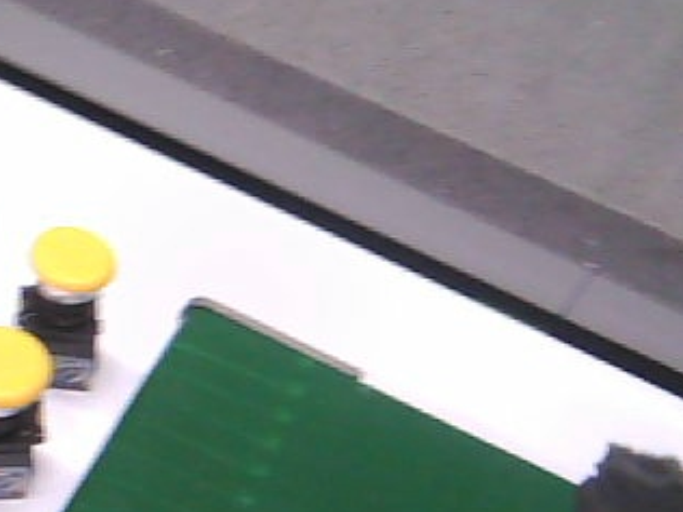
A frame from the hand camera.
Q: Estimate depth: pixel (x=193, y=320). Use millimeters. A rough figure will do. Answer in a sentence.
A: Its depth is about 440 millimeters.
Q: What distance separates pixel (x=543, y=305) from the camera (millimeters)? A rough figure will do. Tell me briefly.
A: Somewhere near 612 millimeters.
Q: How far are pixel (x=176, y=407) and pixel (x=655, y=402) from each other (millimeters)? A rough figure will do. Answer in a sentence.
A: I'd say 302 millimeters.
Q: What depth does the camera see pixel (x=617, y=212) at (millimeters)? A rough figure will do. Tell me briefly.
A: Roughly 550 millimeters from the viewpoint.
Q: What is the true 3D distance from pixel (x=344, y=191) to pixel (x=496, y=340) (millimeters)? A rough figure will do. Tell me briefly.
A: Looks like 117 millimeters.
Q: What depth does the camera see pixel (x=655, y=402) at (millimeters)? A rough figure will do. Answer in a sentence.
A: It's roughly 598 millimeters from the lens.
Q: Which lies at the greater depth: pixel (x=176, y=407) or pixel (x=496, y=340)? Answer in a sentence.
A: The farther one is pixel (x=496, y=340).
